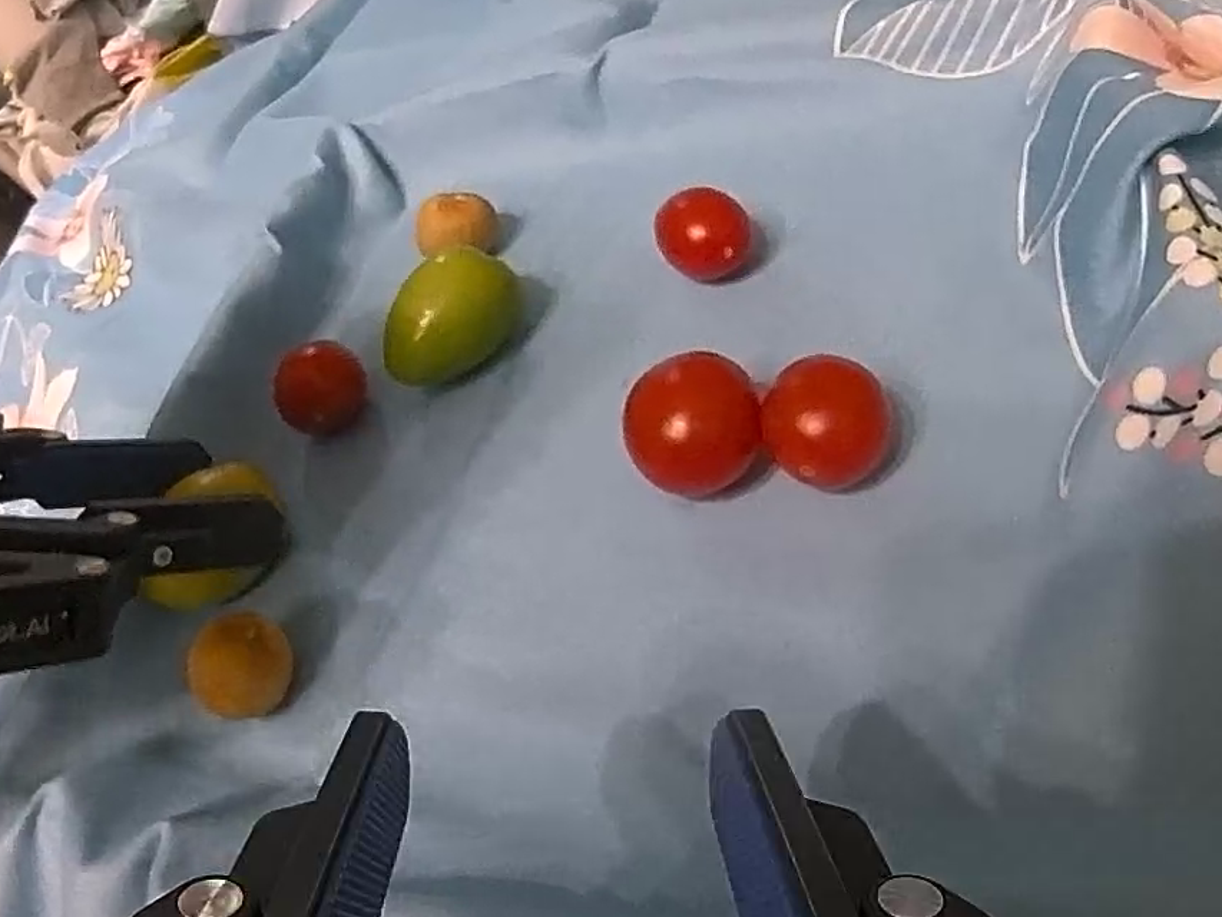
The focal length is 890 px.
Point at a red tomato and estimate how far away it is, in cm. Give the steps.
Position in the image: (692, 411)
Edge pixels: (670, 359), (715, 494)
Size in pixels = sqrt((715 - 670)^2 + (494 - 359)^2) = 142 px
True size ≈ 3.0 cm
Depth = focal length * true size / size in pixels = 890 * 3.0 / 142 = 18.8 cm
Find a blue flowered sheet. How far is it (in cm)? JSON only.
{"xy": [970, 30], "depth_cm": 22.9}
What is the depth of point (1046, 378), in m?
0.18
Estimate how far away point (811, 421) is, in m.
0.17
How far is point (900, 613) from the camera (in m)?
0.16
